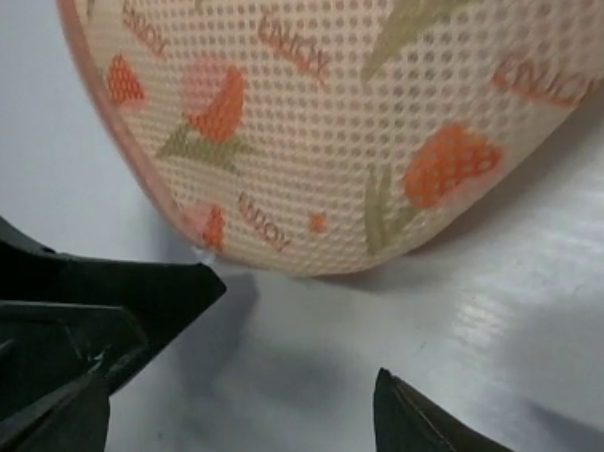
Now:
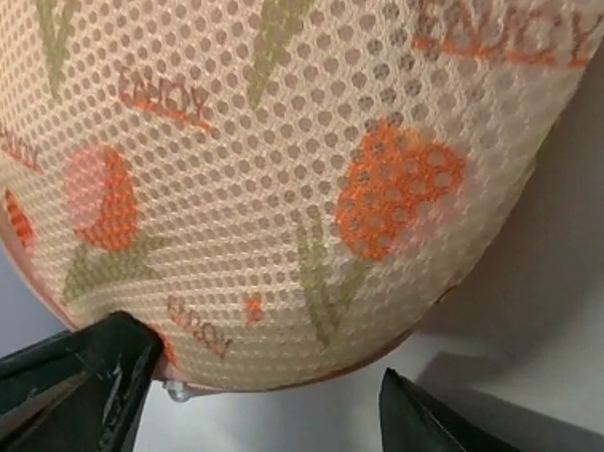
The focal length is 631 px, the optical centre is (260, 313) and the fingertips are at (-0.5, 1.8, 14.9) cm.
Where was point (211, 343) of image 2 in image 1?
[270, 238]
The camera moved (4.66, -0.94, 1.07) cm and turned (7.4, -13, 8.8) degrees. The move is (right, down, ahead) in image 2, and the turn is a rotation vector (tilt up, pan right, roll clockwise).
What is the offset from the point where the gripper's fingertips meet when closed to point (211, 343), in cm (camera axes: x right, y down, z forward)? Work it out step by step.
Match in image 1: (270, 238)
Lens distortion: small
Corrected for the turn = (270, 238) rotated by (-7.4, 13, -8.8) degrees = (410, 307)
Shift in x = 410 - 211 = 199 px
Pixels from centre = 410 - 260 = 150 px
Depth = (focal length * move right - pixels from centre * move ahead) / shift = (631 * 4.66 - 150 * 1.07) / 199 = (2940.46 - 160.5) / 199 = 2779.96 / 199 = 14.0 cm
Right of the camera = (x - centre x) * depth / focal length = (211 - 260) * 14.0 / 631 = -1.1 cm
Down from the camera = (y - centre y) * depth / focal length = (343 - 313) * 14.0 / 631 = 0.7 cm
From the fingertips = (right, down, depth) - fingertips = (-1.1, 0.7, 14.0) - (-0.5, 1.8, 14.9) = (-0.6, -1.1, -0.9) cm
If I closed now, would that point be between the fingertips? maybe
